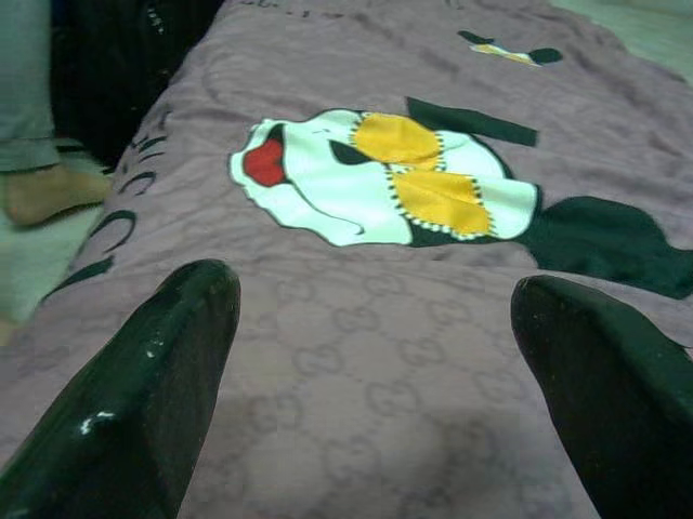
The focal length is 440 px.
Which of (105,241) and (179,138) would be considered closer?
(105,241)

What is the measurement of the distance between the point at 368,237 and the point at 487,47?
45.9 cm

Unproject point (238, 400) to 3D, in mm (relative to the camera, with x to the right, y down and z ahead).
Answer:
(-34, 44, 137)

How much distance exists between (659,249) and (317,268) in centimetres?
19.6

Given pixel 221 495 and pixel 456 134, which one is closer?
pixel 221 495

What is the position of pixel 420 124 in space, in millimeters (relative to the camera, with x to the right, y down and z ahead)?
(55, -105, 344)

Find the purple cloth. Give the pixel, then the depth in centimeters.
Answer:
(369, 358), 15.4 centimeters

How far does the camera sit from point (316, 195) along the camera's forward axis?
0.251 metres

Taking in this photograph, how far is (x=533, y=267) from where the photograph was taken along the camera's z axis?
0.222 m

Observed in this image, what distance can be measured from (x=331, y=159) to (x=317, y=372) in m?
0.163

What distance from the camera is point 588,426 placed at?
73 millimetres

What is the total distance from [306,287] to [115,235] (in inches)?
4.43

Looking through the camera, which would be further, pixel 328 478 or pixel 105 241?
pixel 105 241

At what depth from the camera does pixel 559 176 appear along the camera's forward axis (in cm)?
28.9

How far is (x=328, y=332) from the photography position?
16.0 centimetres

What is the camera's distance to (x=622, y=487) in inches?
2.54

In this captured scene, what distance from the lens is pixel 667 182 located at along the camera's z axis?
28.4cm

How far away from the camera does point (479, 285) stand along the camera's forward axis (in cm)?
19.5
